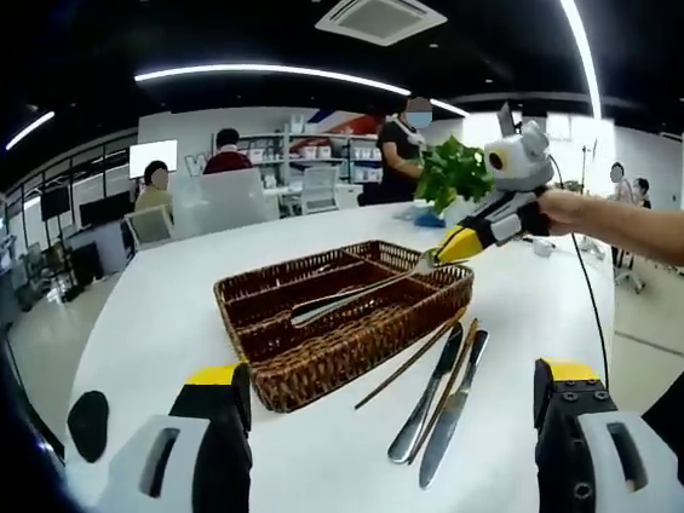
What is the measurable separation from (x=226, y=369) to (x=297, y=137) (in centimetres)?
487.4

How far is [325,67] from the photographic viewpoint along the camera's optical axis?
9.876 feet

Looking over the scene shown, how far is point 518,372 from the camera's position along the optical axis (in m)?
0.21

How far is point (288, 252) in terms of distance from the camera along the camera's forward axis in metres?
0.67

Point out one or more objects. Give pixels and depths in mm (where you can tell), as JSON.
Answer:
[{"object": "wicker tray", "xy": [334, 322], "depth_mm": 325}, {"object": "spoon", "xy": [346, 301]}]

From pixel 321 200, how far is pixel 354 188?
624mm

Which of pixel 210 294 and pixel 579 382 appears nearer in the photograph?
pixel 579 382

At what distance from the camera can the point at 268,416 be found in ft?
0.66

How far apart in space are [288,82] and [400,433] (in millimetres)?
4765

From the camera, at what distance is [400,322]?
0.27 meters

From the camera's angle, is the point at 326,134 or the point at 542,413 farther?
the point at 326,134

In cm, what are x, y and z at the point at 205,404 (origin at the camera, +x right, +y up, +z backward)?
(-5.1, -5.1, -7.0)

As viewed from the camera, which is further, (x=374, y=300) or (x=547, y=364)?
(x=374, y=300)

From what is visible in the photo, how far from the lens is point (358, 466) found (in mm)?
150

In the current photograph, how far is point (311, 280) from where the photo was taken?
15.29 inches

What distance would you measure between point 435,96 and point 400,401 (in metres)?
5.43

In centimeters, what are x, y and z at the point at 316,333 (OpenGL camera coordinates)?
(-3.3, -9.5, -30.9)

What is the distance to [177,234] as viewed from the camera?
94.3 centimetres
